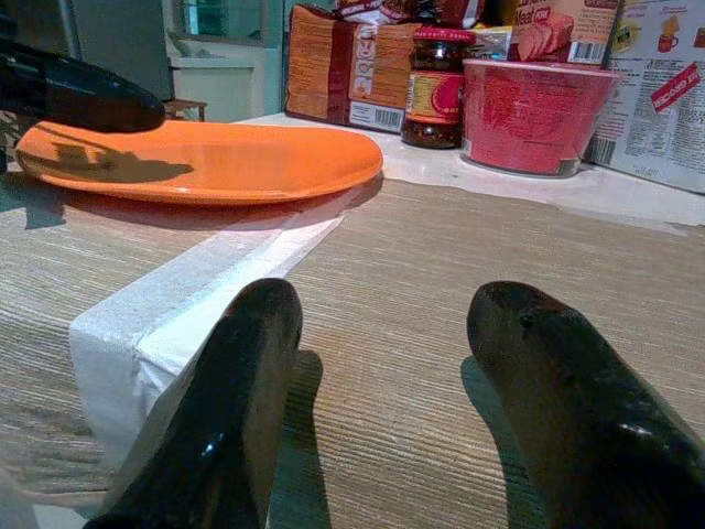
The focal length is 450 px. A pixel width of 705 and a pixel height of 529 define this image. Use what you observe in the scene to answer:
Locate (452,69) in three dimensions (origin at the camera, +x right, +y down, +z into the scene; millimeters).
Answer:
(96, -181, 422)

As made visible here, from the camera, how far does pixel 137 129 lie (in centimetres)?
23.5

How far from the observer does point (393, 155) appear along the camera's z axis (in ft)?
1.330

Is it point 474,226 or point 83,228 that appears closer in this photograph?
point 83,228

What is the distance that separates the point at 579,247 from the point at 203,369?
20.8 cm

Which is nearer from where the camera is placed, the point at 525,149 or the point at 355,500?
the point at 355,500

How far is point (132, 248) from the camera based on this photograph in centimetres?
18.0

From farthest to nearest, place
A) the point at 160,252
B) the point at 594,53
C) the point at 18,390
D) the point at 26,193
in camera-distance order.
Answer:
the point at 594,53, the point at 26,193, the point at 160,252, the point at 18,390

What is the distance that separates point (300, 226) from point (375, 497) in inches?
5.39

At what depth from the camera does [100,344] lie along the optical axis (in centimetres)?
13.0

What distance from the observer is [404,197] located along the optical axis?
0.906 feet

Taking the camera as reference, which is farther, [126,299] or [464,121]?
[464,121]

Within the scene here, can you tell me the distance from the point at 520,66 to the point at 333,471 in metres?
0.331

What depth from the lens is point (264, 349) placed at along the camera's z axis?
0.239ft

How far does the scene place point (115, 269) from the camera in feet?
0.536

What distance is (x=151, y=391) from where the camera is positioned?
12.7 cm

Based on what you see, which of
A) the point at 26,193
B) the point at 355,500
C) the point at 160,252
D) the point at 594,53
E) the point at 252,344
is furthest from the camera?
the point at 594,53

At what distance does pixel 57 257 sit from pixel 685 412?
209 mm

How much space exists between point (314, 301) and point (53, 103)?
163 mm

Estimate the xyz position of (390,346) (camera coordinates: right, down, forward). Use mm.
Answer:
(12, 26, 133)

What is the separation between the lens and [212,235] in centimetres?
19.8

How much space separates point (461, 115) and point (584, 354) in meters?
0.415

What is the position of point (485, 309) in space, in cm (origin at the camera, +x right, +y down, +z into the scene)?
(3.0, 1.1, 10.0)
